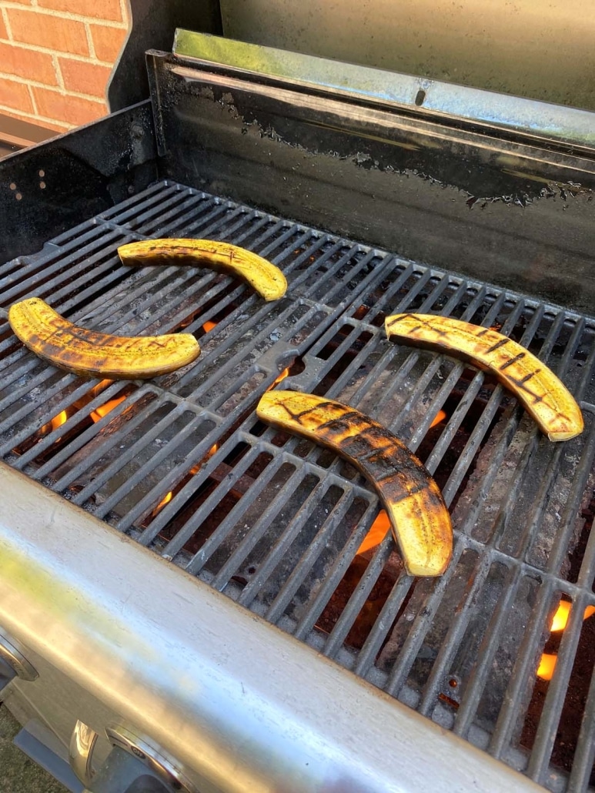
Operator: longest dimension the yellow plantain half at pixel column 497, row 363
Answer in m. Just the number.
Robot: 0.170
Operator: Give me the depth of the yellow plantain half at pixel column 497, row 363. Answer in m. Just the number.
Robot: 0.632
